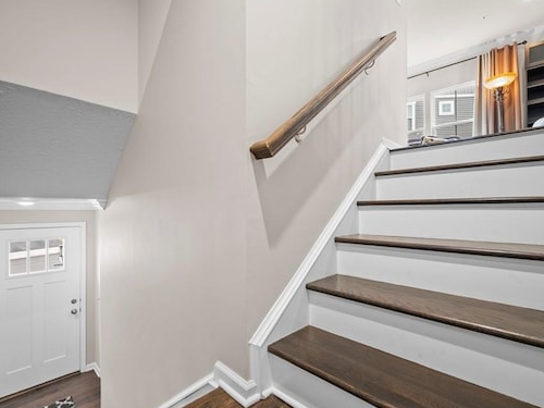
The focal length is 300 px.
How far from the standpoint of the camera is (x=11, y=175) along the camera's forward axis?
198 cm

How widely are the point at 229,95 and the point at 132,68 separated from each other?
1.10 metres

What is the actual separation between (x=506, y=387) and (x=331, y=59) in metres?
1.44

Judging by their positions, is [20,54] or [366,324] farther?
[20,54]

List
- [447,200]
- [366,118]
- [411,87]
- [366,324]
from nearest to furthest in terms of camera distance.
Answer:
[366,324] < [447,200] < [366,118] < [411,87]

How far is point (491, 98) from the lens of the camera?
449cm

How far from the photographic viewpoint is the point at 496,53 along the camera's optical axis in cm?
438

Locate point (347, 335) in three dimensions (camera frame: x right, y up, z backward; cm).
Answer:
(29, -51, -116)

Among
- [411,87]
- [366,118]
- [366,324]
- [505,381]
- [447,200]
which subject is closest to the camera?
[505,381]

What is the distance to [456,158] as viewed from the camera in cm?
168

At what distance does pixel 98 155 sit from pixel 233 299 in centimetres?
158

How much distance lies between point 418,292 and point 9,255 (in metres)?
4.95

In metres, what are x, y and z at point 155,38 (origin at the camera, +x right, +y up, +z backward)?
(-0.66, 0.93, -1.69)

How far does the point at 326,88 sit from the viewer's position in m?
1.28

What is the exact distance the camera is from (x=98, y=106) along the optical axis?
174 centimetres

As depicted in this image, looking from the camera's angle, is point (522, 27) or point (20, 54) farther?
point (522, 27)

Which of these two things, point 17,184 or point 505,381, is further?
point 17,184

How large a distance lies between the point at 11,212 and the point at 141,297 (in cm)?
343

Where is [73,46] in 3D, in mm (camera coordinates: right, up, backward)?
(-1082, 858, -1631)

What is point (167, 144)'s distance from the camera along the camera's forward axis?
5.04ft

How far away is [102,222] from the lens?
2.47 m

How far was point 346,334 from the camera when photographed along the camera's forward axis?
1.16 m

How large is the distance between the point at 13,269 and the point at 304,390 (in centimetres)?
472
